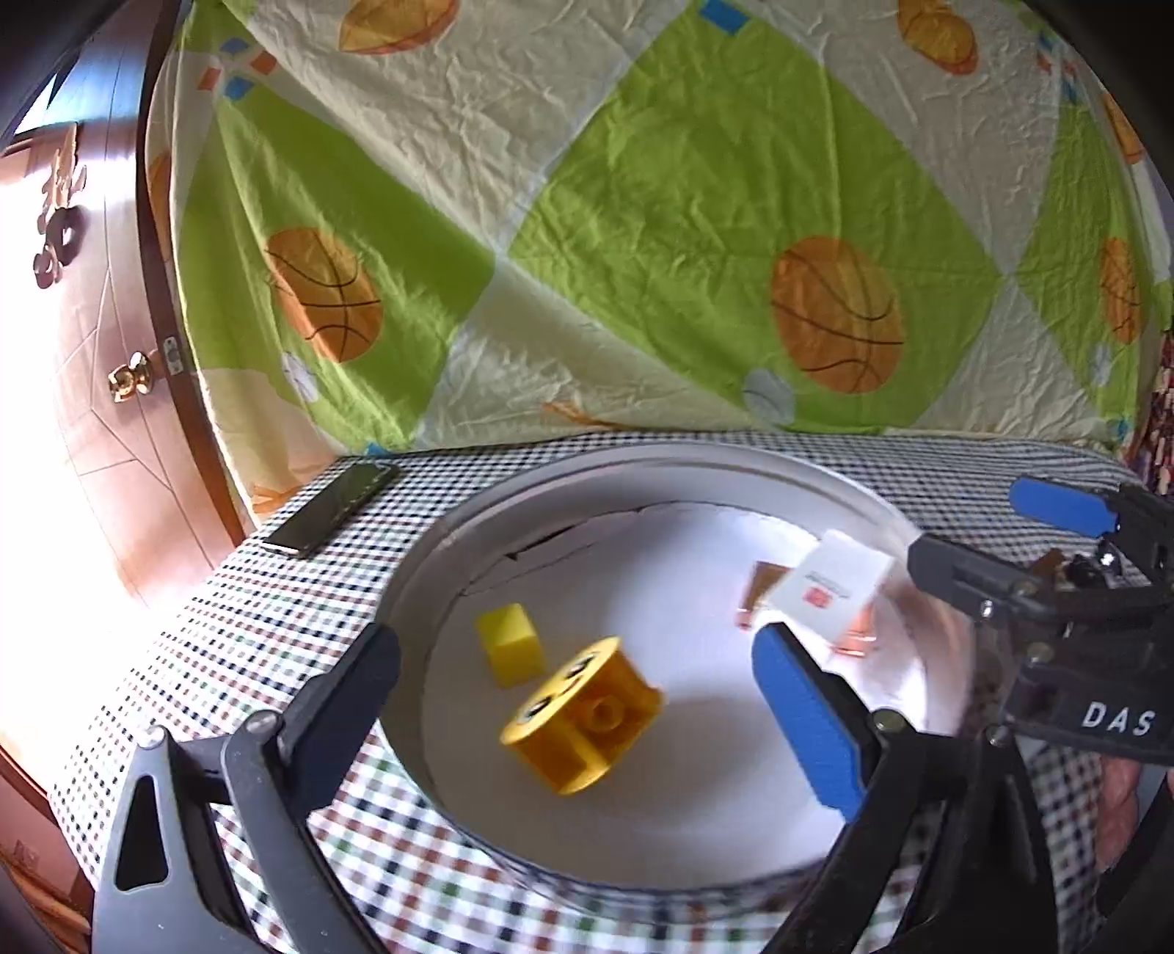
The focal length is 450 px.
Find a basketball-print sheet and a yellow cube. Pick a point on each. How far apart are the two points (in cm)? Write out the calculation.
Basketball-print sheet: at (660, 220), depth ≈ 32.5 cm
Yellow cube: at (511, 652), depth ≈ 20.3 cm
Offset in the image plane ≈ 32.9 cm
Depth offset = 32.5 - 20.3 = 12.2 cm
Straight-line distance = √(offset in the image plane² + depth offset²) = √(32.9² + 12.2²) = 35.1 cm
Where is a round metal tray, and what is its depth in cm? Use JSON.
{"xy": [441, 557], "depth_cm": 24.6}
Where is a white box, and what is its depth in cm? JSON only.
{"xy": [833, 588], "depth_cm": 18.1}
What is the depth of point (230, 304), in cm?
38.9
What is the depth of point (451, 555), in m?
0.25
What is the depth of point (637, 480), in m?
0.31
